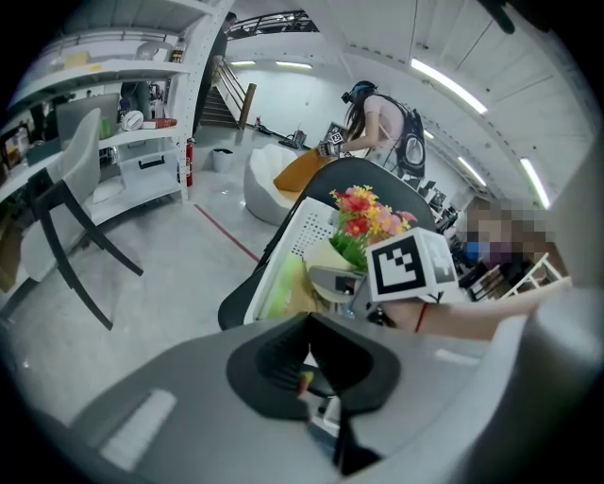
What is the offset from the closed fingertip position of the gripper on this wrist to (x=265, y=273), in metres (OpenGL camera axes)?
(-0.060, 0.012, -0.067)

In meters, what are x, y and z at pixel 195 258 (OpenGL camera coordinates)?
(-0.676, -0.103, -0.740)

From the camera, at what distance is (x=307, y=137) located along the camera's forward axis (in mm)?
3611

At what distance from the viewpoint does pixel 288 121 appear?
11.508 ft

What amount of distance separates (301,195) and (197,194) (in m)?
1.265

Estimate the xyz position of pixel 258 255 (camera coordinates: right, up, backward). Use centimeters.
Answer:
(-33.5, -9.7, -95.6)

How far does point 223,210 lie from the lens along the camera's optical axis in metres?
1.120

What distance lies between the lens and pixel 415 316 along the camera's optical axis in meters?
0.134

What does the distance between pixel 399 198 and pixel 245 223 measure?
3.538 ft

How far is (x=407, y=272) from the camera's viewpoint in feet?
0.396

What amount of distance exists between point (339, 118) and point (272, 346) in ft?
15.044

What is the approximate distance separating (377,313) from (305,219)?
1.019 feet

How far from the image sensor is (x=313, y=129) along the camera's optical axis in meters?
3.428

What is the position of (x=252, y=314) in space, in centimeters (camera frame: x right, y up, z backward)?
(-5.7, -7.6, -13.5)

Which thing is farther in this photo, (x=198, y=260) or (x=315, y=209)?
(x=198, y=260)

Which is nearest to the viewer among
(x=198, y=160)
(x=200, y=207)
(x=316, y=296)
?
(x=316, y=296)

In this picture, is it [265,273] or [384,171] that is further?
[384,171]

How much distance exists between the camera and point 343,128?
10.268 feet

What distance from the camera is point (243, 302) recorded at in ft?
1.085

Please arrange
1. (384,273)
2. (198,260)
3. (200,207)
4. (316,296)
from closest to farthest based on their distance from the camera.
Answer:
1. (384,273)
2. (316,296)
3. (198,260)
4. (200,207)

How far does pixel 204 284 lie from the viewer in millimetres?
667

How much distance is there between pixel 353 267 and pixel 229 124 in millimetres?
4461

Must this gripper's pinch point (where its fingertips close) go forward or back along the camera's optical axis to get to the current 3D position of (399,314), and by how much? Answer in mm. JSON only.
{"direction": "forward", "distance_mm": 39}

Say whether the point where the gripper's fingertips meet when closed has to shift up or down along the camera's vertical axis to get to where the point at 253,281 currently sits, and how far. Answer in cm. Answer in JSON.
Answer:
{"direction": "down", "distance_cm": 5.4}

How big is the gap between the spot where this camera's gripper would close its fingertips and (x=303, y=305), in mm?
184

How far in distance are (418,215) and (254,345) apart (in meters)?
0.494

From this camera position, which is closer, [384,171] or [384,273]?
[384,273]
